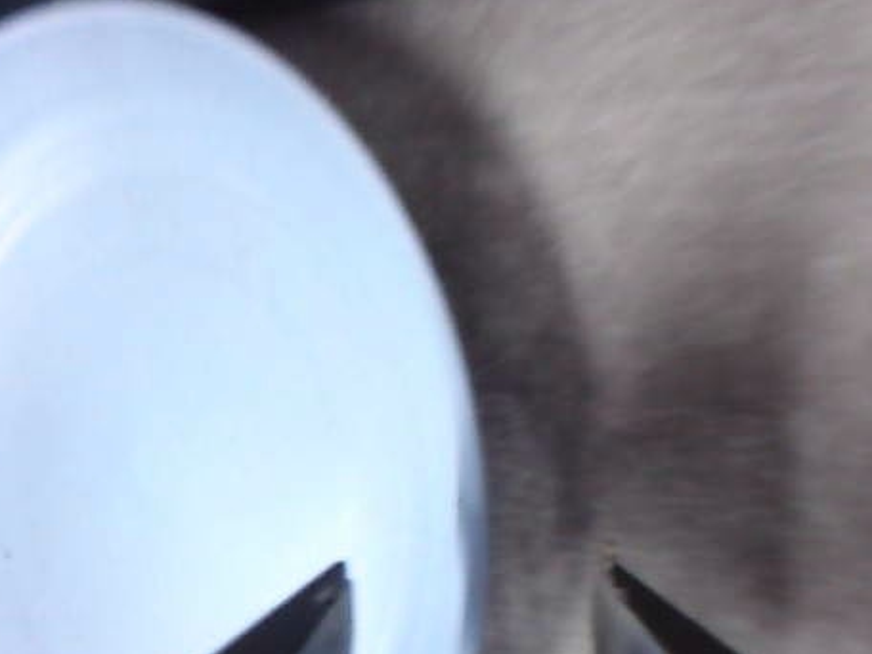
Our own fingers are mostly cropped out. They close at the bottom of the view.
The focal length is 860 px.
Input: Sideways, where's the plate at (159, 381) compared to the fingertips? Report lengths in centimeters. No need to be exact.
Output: 7 centimeters left
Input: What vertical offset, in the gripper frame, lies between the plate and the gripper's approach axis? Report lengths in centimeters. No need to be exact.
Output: 1 centimeter up
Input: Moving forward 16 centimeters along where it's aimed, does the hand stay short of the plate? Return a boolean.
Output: False
